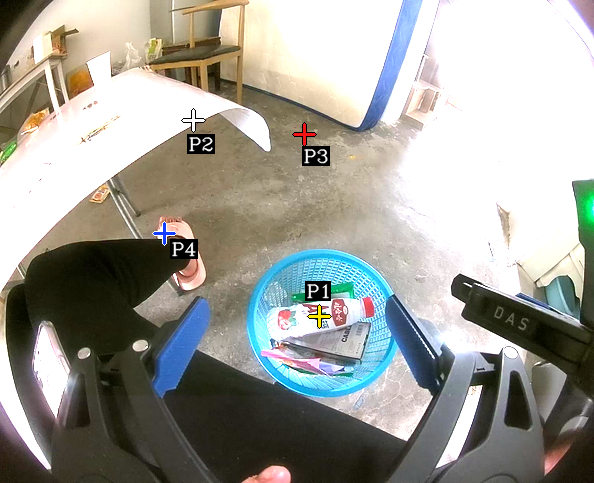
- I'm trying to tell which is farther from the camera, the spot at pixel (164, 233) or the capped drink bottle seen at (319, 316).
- The more distant is the spot at pixel (164, 233).
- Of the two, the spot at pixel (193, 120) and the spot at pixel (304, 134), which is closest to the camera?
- Should be the spot at pixel (193, 120).
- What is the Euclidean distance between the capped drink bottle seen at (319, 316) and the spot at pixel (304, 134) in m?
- Somewhere around 0.92 m.
